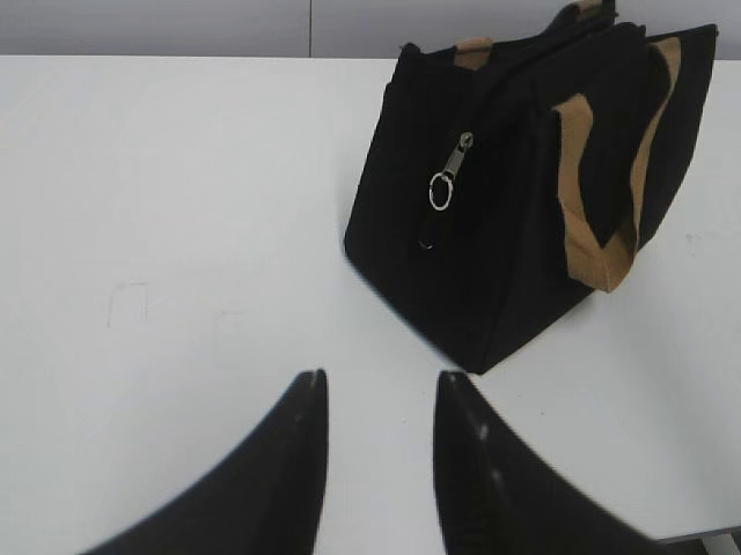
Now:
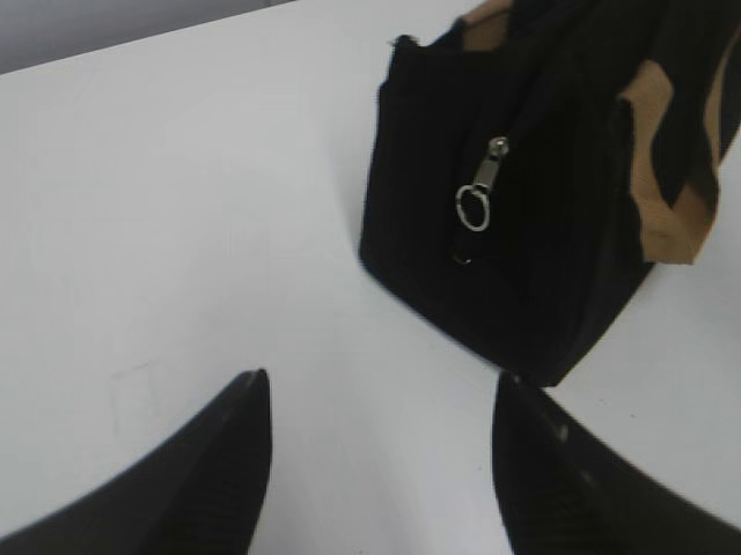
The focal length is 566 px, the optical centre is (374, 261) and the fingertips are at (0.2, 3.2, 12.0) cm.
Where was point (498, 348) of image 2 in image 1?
[441, 330]
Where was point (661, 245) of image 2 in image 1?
[581, 260]
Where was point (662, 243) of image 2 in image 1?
[582, 258]
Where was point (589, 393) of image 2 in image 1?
[509, 386]
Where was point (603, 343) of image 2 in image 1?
[530, 351]
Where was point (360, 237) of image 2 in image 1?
[348, 220]
